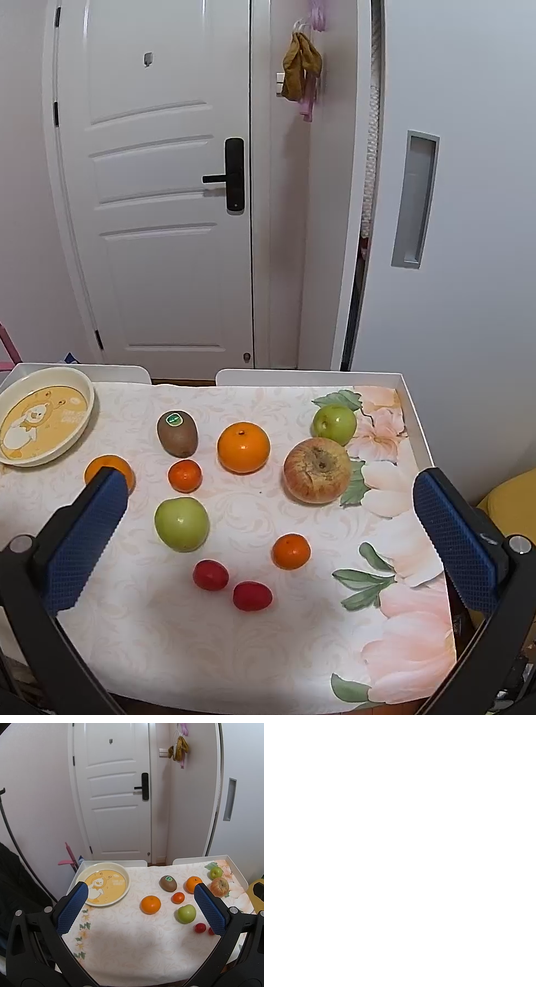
Ranking the spot at (180, 906) and the plate @ (104, 865) by depth, the farther comes out as the plate @ (104, 865).
Along the camera's viewing axis, the spot at (103, 869) is 49 cm out.
As the crow flies, the plate @ (104, 865) to the spot at (158, 851) is 109 cm.
The depth of the spot at (133, 835) is 137 cm.
The spot at (45, 793) sits 69 cm from the camera.
The spot at (45, 793) lies at a distance from the spot at (180, 906) of about 107 cm.
